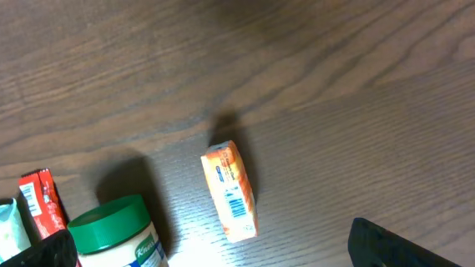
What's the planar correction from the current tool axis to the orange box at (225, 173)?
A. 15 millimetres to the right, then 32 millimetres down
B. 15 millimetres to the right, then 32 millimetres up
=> A
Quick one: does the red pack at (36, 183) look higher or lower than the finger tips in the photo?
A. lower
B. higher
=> B
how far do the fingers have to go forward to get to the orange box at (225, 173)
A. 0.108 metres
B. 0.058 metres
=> A
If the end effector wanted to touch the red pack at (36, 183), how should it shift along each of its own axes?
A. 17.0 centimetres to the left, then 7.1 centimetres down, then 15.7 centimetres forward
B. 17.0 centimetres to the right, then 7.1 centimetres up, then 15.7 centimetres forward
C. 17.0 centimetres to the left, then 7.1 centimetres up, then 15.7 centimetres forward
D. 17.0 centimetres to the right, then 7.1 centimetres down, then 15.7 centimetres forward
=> A
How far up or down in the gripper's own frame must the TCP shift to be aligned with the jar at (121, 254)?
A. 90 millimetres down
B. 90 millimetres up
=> A
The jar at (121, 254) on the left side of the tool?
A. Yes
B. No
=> A
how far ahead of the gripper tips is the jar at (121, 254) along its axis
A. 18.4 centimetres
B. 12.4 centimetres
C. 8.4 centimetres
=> C
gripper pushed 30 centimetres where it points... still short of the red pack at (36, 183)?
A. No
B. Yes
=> A
